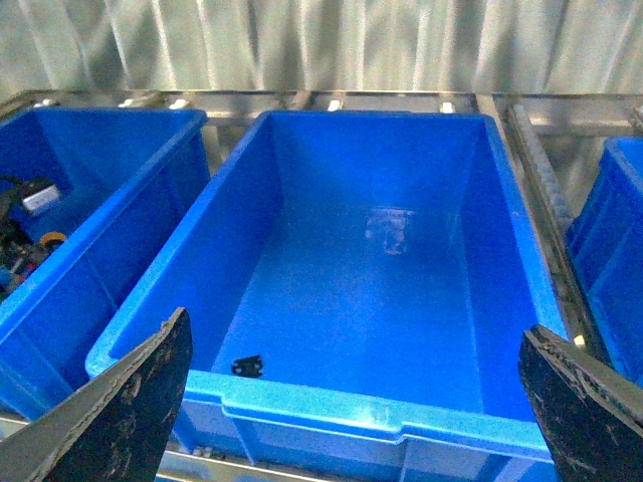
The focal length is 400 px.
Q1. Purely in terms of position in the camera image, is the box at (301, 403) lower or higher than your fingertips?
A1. lower

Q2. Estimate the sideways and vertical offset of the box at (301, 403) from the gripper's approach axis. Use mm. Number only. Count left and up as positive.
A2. (21, -152)

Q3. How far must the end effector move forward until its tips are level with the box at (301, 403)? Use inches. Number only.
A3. 3.9

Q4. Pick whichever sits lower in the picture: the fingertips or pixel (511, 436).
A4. pixel (511, 436)

